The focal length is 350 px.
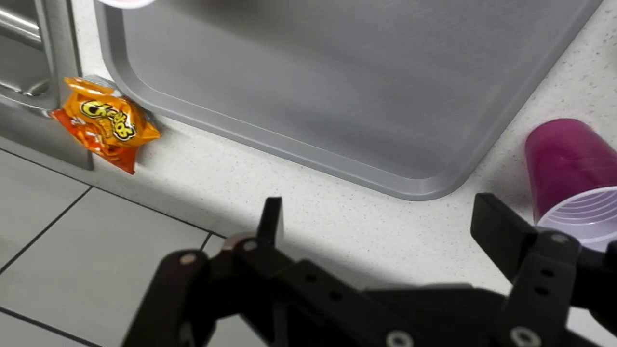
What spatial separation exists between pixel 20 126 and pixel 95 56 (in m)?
0.217

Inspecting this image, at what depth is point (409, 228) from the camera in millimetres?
454

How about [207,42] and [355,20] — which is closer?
[355,20]

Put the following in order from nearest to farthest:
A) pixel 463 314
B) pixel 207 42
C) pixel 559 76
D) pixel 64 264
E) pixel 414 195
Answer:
pixel 463 314
pixel 559 76
pixel 207 42
pixel 414 195
pixel 64 264

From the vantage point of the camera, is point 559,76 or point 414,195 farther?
point 414,195

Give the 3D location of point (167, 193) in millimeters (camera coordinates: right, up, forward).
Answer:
(-217, -30, 538)

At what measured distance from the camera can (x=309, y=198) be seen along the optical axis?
46.8cm

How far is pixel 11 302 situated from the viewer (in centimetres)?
41.4

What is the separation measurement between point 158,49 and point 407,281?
445 millimetres

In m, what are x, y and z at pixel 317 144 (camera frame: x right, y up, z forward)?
(0.009, 0.034, 0.412)

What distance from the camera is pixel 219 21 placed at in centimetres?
35.2

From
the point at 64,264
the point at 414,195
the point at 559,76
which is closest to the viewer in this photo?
the point at 559,76

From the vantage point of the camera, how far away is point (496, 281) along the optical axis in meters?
0.472

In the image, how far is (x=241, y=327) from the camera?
473 mm

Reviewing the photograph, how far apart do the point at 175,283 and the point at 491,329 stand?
0.262 feet

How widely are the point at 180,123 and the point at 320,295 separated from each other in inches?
16.12

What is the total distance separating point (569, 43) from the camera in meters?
0.285

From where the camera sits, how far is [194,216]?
21.84 inches

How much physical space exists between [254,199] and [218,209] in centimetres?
7.0

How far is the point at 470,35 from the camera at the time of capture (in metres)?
0.304

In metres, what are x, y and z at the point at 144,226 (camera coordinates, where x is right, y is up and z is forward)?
(-0.255, -0.081, 0.543)

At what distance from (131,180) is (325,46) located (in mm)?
378

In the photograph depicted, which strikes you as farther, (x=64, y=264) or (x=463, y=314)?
(x=64, y=264)
